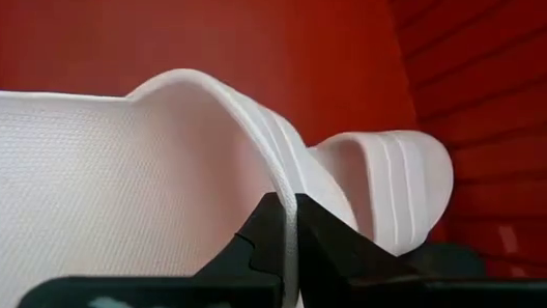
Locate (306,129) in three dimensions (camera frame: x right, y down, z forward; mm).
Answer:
(26, -20, 274)

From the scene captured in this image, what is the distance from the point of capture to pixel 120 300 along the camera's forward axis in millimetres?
35

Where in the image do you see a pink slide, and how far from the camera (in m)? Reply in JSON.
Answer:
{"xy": [77, 199], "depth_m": 0.139}

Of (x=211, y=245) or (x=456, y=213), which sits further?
(x=456, y=213)

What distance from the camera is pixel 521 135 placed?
256 mm

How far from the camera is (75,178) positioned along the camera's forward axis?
140 mm

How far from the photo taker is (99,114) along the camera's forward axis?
145 mm

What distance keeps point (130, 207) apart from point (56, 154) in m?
0.039

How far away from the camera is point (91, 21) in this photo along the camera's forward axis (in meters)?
0.221

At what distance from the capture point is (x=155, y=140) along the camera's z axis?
5.89 inches

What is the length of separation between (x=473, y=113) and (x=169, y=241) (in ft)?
0.856

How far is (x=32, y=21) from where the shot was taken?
0.205 meters

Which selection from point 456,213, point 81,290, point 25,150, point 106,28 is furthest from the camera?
point 456,213

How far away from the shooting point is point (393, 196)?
0.787 feet

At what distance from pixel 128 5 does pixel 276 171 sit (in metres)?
0.207

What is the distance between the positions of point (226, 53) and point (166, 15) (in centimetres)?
5.3

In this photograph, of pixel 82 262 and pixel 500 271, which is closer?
pixel 82 262

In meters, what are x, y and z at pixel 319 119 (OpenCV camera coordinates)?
(0.038, -0.028, 0.282)
